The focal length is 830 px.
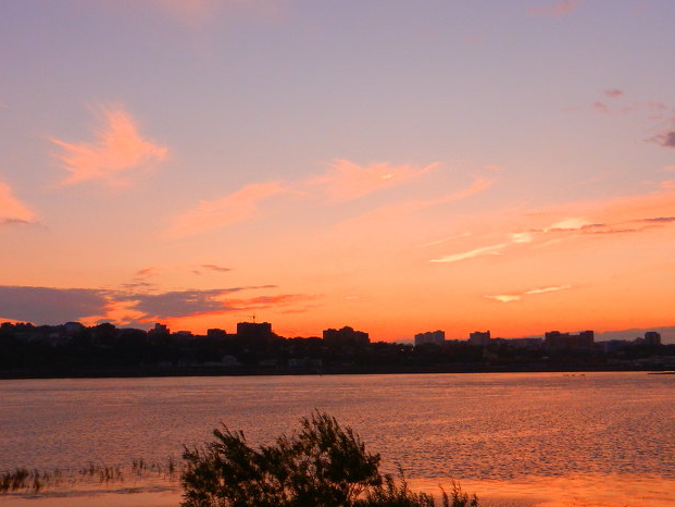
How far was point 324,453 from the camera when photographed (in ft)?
77.4

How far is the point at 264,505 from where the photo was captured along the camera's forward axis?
21.3 metres

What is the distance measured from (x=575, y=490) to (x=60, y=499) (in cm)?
3663

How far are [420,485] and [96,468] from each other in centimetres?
3108

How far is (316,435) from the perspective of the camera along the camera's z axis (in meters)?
24.1

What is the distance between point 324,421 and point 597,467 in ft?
186

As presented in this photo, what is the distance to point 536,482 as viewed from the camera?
65.2 meters

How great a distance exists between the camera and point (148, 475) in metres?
70.0

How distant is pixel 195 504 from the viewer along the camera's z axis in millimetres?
24767

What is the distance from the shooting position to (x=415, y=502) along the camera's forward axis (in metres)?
21.6

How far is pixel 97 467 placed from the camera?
3034 inches

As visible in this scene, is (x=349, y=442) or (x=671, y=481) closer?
(x=349, y=442)

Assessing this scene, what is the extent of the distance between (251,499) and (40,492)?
46.3 metres

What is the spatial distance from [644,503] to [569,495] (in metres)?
5.50

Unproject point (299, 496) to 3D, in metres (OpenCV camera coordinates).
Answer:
(-0.96, 6.20, 21.53)

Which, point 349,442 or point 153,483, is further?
point 153,483

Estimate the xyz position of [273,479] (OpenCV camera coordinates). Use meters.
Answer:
(-1.76, 6.21, 23.20)

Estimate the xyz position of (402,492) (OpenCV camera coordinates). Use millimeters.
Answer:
(1751, 6402, 22579)

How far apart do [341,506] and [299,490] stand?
3.83 feet

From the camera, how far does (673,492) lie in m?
58.9
